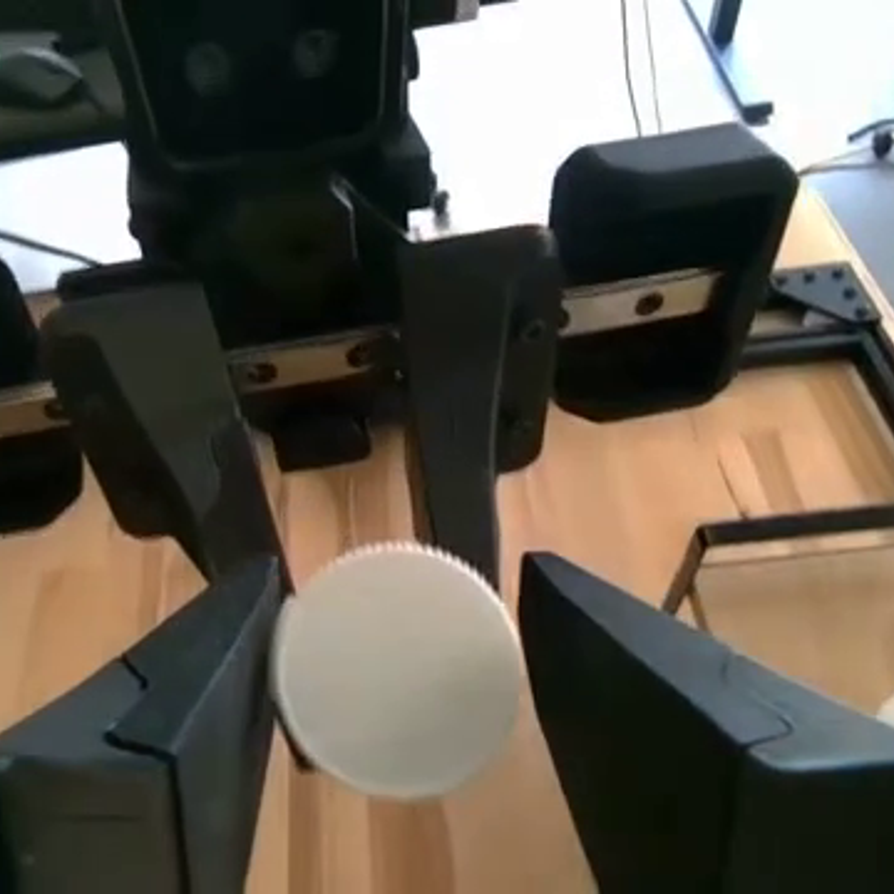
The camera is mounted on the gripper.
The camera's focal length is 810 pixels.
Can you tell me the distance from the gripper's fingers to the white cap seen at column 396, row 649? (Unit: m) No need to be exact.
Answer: 0.02m.
